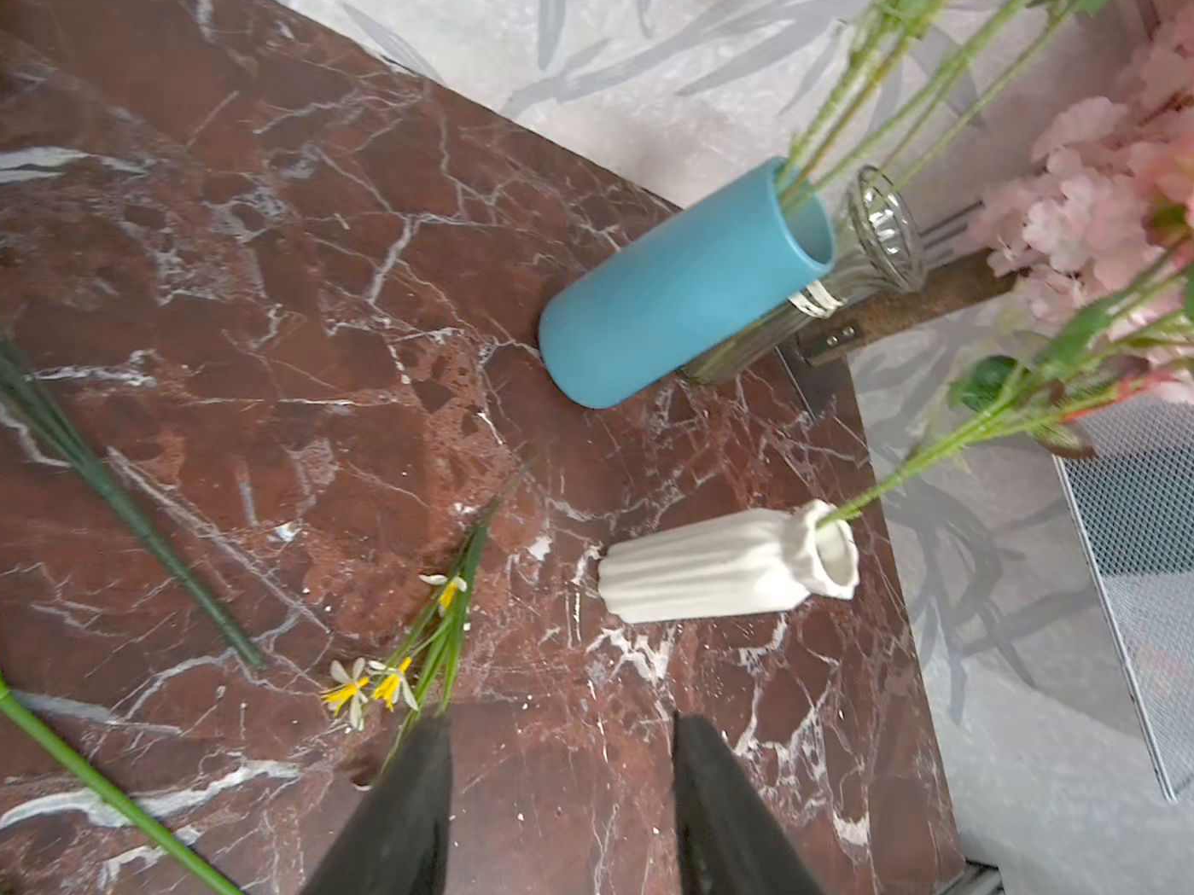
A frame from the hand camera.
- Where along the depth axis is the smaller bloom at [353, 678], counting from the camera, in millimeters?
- 306 millimeters.
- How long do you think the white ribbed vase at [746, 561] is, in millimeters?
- 178 millimeters.
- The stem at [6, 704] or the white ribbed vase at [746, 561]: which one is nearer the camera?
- The stem.
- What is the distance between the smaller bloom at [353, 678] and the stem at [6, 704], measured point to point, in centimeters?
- 13.9 centimeters.
